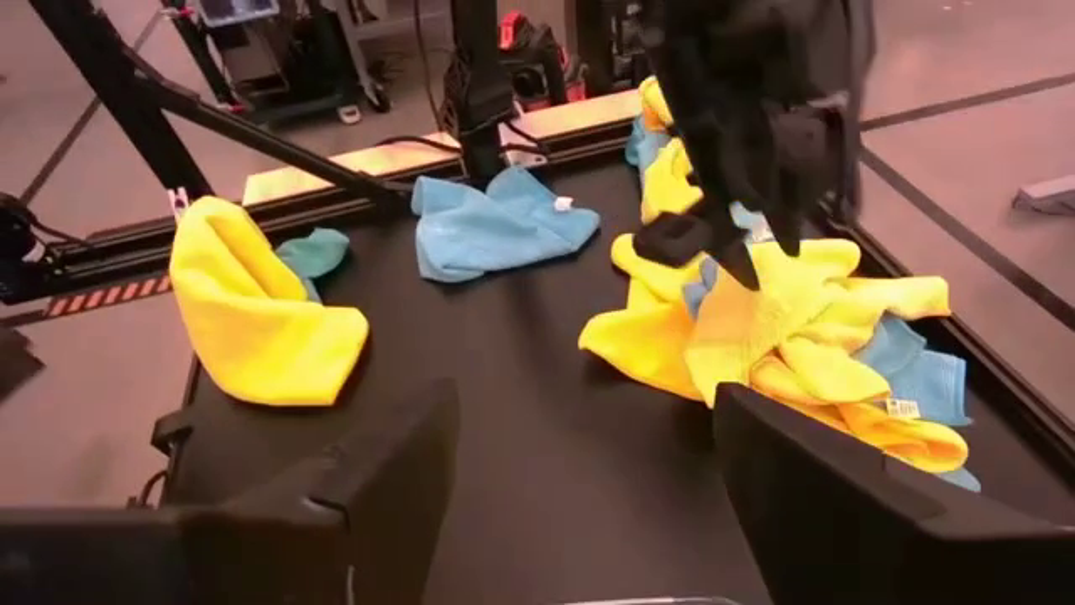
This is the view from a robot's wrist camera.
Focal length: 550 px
<question>4 inches wide hole, the yellow cloth at (277, 343) pass or not
Answer in JSON.</question>
<answer>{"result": false}</answer>
<question>Figure out the length of the yellow cloth at (277, 343). Use inches. Answer in JSON.</question>
<answer>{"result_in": 7.9}</answer>
<question>Measure how far the towel at (498, 229) and the yellow cloth at (277, 343) are from each other. Use inches. Answer in JSON.</question>
<answer>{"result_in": 10.7}</answer>
<question>ok so the yellow cloth at (277, 343) and the towel at (498, 229), which one is further away from the camera in this shot
Answer in JSON.</question>
<answer>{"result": "towel"}</answer>
